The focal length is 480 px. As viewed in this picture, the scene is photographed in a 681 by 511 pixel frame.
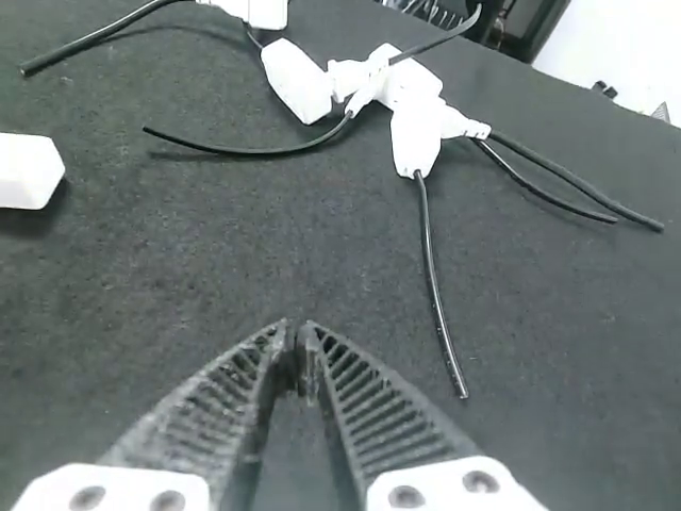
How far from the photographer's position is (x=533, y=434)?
0.198m

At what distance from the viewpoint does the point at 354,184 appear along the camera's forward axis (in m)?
0.259

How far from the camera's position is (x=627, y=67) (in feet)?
4.201

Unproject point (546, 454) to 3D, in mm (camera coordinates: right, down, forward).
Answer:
(85, 82, 195)

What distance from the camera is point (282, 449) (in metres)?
0.177

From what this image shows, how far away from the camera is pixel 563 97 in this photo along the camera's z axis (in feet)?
1.140

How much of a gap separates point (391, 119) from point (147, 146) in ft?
0.465

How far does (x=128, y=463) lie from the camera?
0.079 meters

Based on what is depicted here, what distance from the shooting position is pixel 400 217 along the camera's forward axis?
0.252 meters

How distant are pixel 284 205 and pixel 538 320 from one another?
0.135 m

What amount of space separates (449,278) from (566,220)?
0.294ft

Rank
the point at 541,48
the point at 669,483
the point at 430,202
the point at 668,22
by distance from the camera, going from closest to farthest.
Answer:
the point at 669,483, the point at 430,202, the point at 668,22, the point at 541,48

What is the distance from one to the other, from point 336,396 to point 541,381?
14.8 centimetres

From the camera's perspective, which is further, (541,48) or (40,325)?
(541,48)

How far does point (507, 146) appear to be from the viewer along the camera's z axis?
302 millimetres

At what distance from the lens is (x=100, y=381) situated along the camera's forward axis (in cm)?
17.9

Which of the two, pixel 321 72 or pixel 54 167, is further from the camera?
pixel 321 72

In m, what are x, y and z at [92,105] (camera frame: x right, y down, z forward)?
(-0.128, -0.075, 0.256)

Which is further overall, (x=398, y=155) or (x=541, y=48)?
(x=541, y=48)

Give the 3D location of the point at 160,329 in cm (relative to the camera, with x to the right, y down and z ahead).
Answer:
(-7.0, 3.2, 19.4)

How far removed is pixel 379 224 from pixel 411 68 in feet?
0.392

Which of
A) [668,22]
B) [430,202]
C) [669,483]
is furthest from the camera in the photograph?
[668,22]

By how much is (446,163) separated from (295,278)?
0.400 ft
